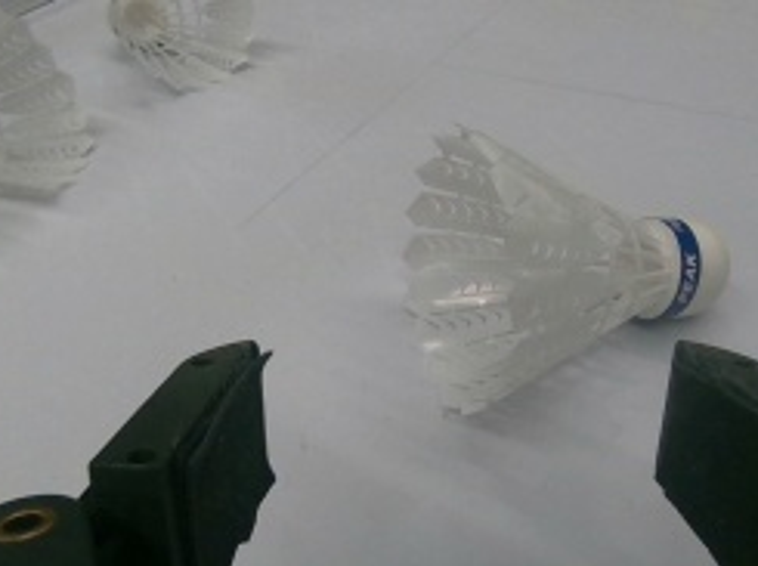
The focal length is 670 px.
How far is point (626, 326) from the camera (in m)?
0.18
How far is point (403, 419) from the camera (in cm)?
16.4
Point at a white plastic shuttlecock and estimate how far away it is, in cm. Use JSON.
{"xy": [536, 270], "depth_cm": 13.6}
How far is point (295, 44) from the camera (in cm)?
32.0
